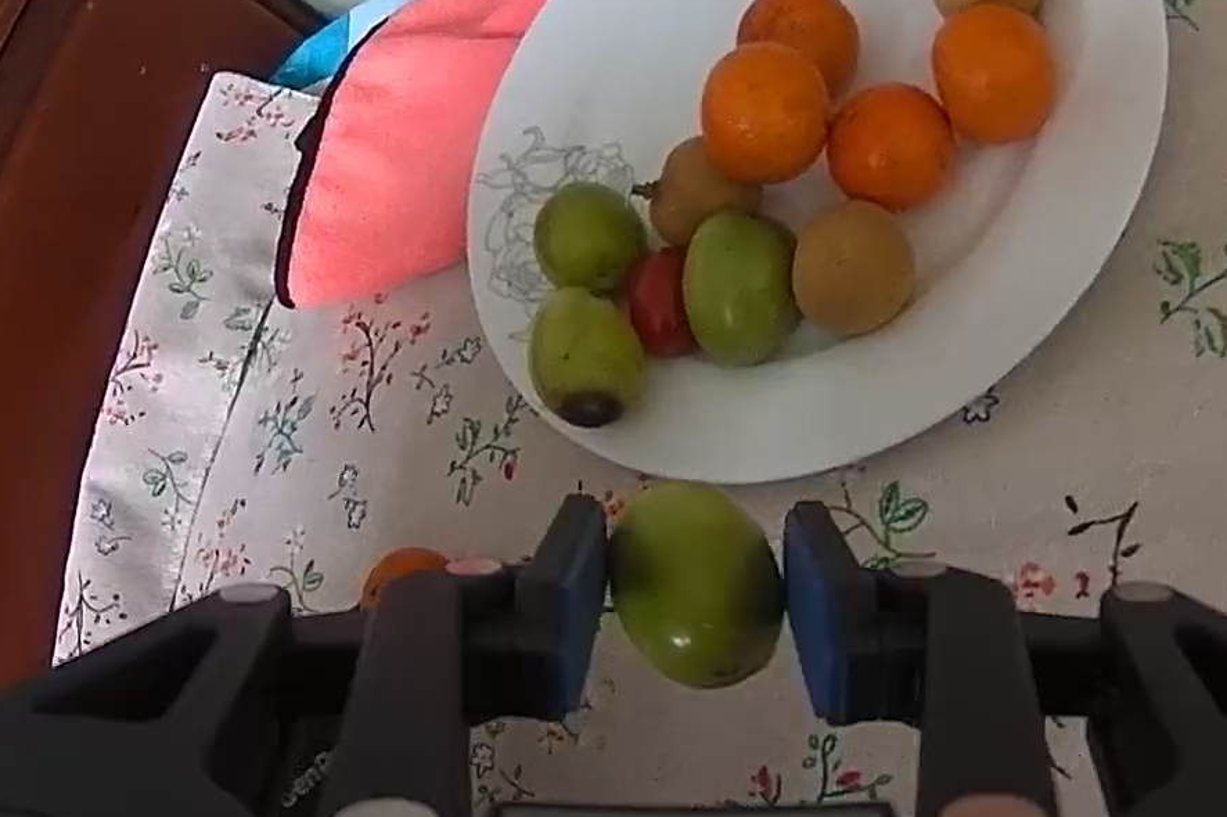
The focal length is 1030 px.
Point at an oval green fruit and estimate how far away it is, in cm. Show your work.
Location: (700, 583)
Opposite edges: (697, 485), (697, 688)
Size in the image = 688 - 485 = 203 px
True size ≈ 2.7 cm
Depth = focal length * true size / size in the image = 1030 * 2.7 / 203 = 13.7 cm
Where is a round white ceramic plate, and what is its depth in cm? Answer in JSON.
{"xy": [1105, 126], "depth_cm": 21.3}
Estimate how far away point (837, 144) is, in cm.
23.3
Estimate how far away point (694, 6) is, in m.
0.31
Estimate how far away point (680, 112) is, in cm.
29.7
